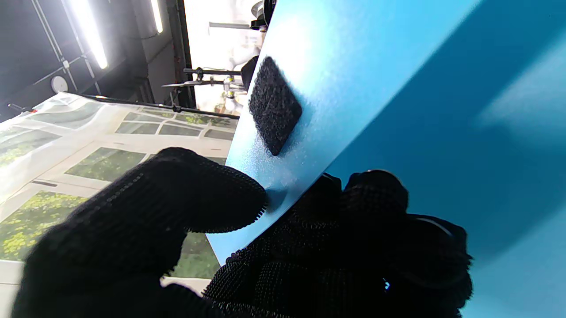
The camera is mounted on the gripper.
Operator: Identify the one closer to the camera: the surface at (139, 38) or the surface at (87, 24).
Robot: the surface at (87, 24)
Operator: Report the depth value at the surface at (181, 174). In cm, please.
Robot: ~6.9 centimeters
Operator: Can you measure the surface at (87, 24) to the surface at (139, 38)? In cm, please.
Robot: ~54.5 centimeters
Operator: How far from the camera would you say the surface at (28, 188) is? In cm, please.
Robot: ~57.4 centimeters
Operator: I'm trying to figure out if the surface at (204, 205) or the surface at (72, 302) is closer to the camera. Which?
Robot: the surface at (72, 302)
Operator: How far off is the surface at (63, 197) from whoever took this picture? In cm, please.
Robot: ~59.0 centimeters
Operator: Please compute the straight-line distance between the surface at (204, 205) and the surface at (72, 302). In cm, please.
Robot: ~3.6 centimeters
